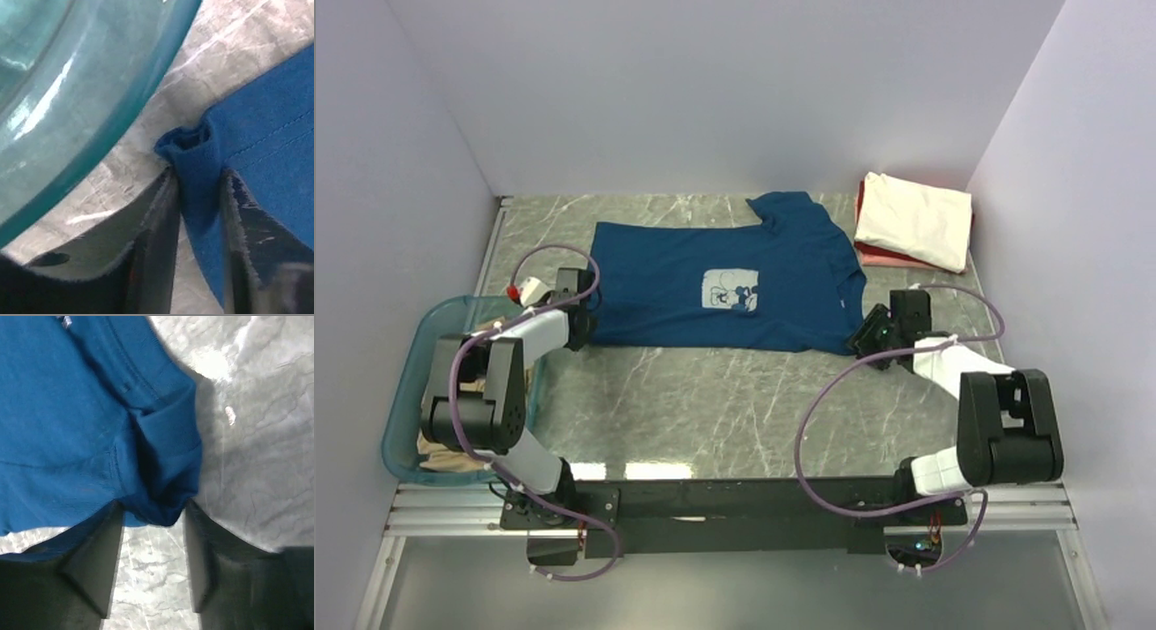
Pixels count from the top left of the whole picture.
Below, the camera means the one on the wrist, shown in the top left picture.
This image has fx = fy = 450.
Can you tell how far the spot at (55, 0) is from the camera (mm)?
approximately 131 mm
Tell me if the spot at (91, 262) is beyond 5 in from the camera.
no
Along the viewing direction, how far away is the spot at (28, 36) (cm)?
approximately 13.5 cm
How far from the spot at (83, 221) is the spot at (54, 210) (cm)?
approximately 1.0 cm
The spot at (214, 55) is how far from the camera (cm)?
approximately 14.3 cm
